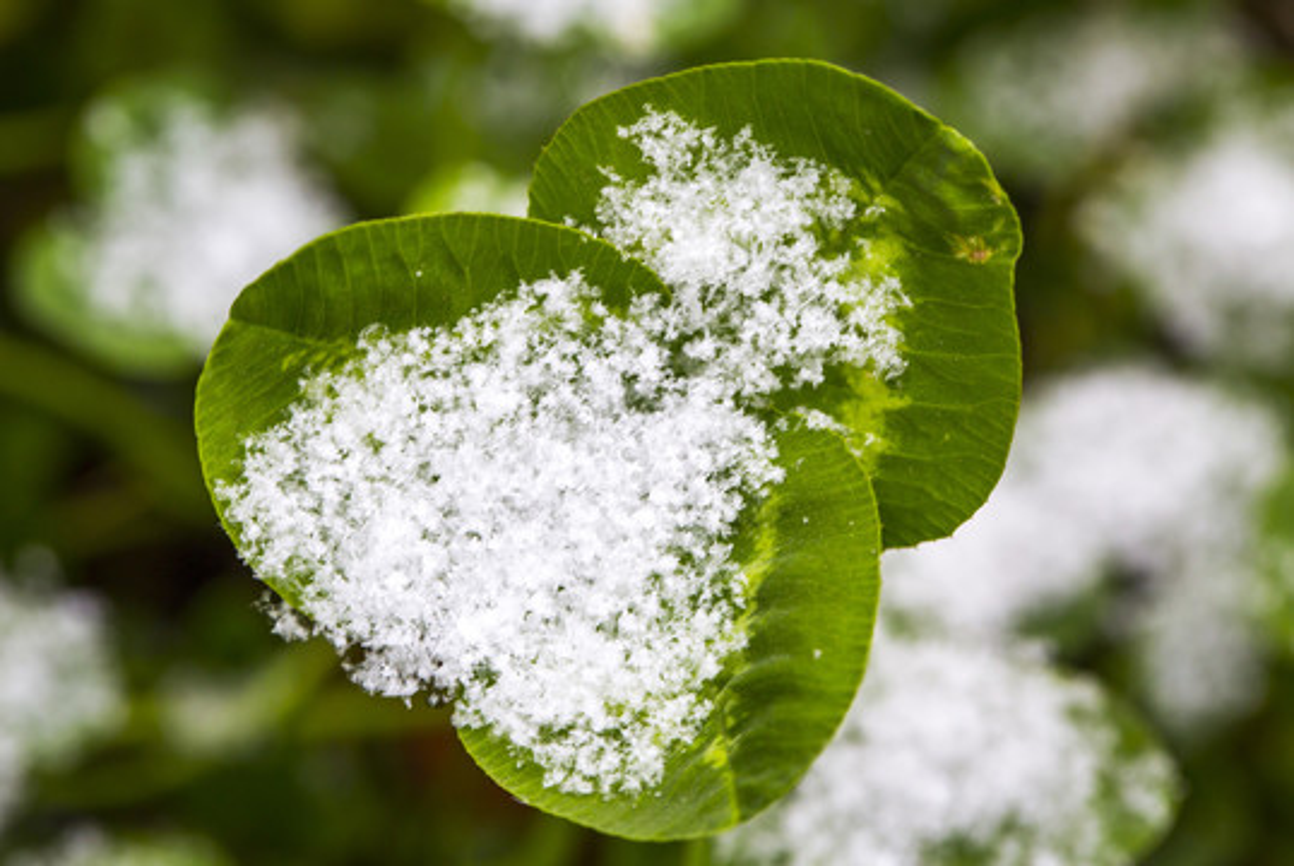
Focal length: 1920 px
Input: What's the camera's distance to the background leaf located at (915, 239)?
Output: About 2.2 in
